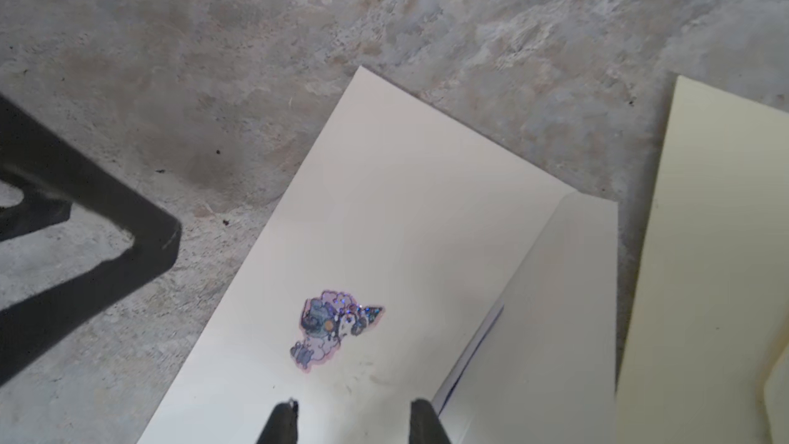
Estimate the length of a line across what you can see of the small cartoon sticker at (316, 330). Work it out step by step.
Actual size ≈ 3.3 cm
Edge pixels: (290, 351), (356, 300)
Apparent size = √((356 - 290)² + (351 - 300)²) = 83 px
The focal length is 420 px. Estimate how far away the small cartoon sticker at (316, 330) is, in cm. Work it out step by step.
Depth = focal length × actual size / apparent size = 420 × 3.3 / 83 = 16.7 cm
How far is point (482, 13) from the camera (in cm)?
20.5
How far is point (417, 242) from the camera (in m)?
0.18
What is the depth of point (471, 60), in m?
0.20
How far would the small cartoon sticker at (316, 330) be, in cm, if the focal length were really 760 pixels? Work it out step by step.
Depth = focal length × actual size / apparent size = 760 × 3.3 / 83 = 30.2 cm
